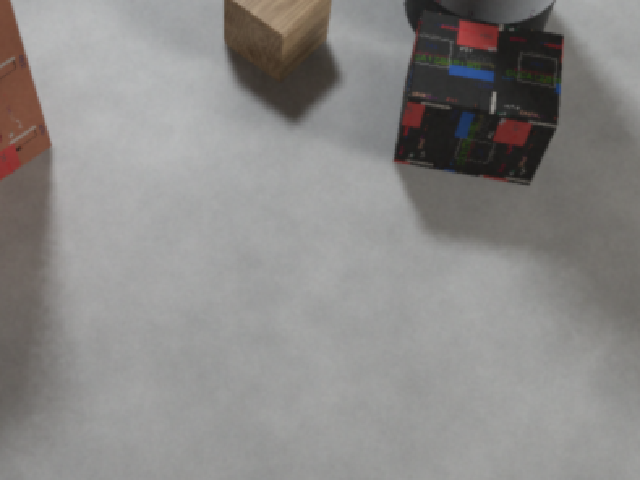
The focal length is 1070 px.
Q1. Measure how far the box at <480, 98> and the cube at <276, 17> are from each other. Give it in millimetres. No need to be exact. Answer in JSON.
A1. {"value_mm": 124}

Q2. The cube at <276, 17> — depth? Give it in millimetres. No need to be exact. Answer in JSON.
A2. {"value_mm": 588}

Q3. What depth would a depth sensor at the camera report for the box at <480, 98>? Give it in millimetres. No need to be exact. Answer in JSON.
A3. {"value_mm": 548}

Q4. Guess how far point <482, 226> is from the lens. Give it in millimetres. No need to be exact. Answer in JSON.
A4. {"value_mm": 586}

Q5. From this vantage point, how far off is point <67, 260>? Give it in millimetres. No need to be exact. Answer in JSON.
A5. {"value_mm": 560}

